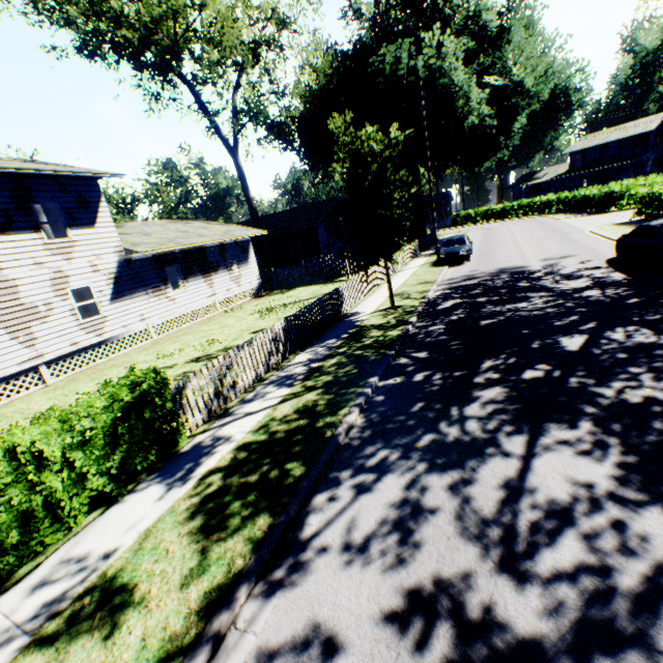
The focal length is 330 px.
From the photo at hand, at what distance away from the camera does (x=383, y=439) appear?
602 centimetres

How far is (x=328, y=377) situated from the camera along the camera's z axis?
28.7ft

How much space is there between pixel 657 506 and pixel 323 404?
211 inches

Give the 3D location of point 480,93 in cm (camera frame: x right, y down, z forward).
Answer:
(1347, -2154, 3003)

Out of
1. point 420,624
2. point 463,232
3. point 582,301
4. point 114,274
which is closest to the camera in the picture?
point 420,624

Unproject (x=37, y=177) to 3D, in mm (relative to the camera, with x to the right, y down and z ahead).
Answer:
(-11898, -6232, 13430)

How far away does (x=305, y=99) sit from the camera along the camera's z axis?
31781 mm

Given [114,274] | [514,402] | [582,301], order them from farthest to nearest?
[114,274], [582,301], [514,402]

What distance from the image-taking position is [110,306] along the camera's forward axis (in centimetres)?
1584

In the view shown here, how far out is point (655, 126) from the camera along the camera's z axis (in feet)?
149

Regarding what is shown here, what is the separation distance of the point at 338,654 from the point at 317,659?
200 millimetres

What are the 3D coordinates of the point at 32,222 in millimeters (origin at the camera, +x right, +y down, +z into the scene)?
(-12009, -4392, 13320)

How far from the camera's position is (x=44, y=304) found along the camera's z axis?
13531mm

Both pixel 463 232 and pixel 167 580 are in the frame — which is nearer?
pixel 167 580

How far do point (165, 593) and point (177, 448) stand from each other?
10.9 feet

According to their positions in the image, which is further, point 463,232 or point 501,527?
point 463,232

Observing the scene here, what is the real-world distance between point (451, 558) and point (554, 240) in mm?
25515

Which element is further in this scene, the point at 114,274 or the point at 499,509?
the point at 114,274

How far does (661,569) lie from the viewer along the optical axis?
3240 millimetres

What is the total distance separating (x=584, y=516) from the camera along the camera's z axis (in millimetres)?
3898

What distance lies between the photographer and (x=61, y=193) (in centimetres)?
1427

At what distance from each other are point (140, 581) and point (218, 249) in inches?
814

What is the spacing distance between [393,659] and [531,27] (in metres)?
102
